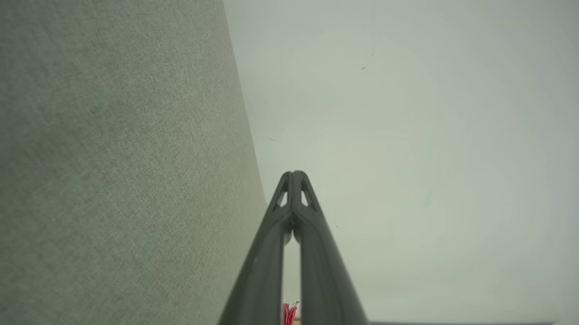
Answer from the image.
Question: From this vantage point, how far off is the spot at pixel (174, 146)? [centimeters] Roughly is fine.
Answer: 22 centimeters, roughly.

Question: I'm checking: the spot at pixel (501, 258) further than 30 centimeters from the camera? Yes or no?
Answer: Yes.

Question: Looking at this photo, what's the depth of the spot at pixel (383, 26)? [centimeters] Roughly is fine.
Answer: Looks like 46 centimeters.

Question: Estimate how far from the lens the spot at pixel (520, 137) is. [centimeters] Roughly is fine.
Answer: The spot at pixel (520, 137) sits about 51 centimeters away.

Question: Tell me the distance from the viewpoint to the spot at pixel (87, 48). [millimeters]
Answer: Depth: 128 millimeters.

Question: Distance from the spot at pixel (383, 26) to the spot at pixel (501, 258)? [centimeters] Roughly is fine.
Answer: Close to 80 centimeters.

